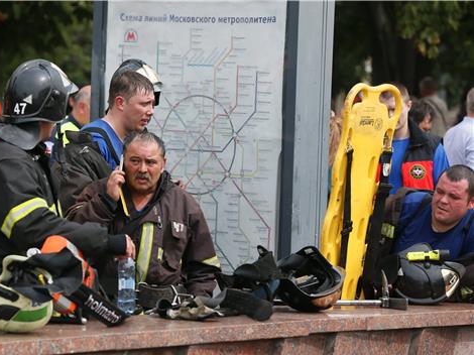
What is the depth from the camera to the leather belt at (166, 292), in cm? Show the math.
Opposite edges: (136, 293), (187, 293)
Real size parallel to the image plane ≈ 25.3 cm
Apparent size = 187 - 136 = 51 px
Focal length ≈ 2400 px
Depth = focal length · real size / apparent size = 2400 · 25.3 / 51 = 1190.6 cm
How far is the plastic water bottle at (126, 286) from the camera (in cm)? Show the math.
Opposite edges: (127, 257), (127, 314)
Real size parallel to the image plane ≈ 27.7 cm
Apparent size = 314 - 257 = 57 px
Depth = focal length · real size / apparent size = 2400 · 27.7 / 57 = 1166.3 cm
